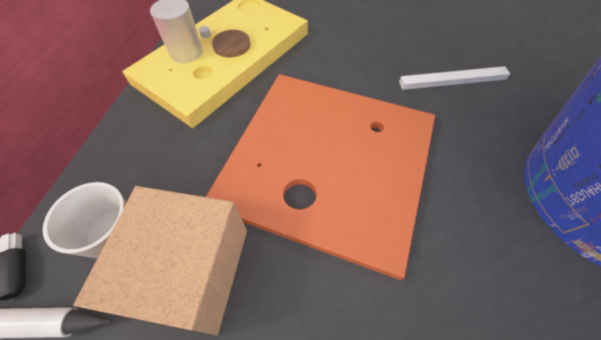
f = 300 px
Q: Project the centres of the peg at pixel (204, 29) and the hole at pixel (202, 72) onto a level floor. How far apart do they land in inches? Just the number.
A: 2.6
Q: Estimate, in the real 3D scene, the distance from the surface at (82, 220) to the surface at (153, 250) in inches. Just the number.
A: 3.9
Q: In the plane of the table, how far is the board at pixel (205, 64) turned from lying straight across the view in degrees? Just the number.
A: 52
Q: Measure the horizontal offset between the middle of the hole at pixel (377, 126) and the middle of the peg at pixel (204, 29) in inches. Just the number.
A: 9.2
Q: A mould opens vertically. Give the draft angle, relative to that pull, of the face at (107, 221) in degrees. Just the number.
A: 90
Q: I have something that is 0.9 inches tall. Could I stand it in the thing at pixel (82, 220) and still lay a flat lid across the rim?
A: Yes.
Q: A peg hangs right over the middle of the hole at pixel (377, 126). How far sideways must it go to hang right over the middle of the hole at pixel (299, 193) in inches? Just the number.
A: 4.2
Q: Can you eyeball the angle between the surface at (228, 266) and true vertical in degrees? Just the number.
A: 0
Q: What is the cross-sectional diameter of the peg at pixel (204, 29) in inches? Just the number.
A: 0.5
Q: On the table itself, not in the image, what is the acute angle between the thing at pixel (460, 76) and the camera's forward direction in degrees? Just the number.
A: 83
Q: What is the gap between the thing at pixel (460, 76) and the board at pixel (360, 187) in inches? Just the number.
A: 1.4
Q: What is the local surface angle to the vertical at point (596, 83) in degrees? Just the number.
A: 8
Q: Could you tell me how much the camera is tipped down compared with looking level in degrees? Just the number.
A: 59
